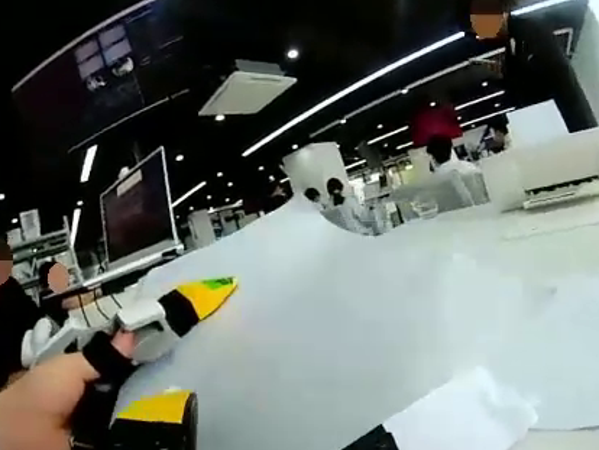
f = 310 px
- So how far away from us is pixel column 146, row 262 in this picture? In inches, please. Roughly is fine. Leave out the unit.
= 21
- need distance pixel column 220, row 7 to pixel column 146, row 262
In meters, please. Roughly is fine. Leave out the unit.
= 2.61
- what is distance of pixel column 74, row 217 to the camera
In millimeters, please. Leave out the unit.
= 3837
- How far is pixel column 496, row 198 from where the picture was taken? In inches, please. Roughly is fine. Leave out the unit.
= 27
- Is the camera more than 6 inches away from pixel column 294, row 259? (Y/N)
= Y
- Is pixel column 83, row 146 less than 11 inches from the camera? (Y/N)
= N
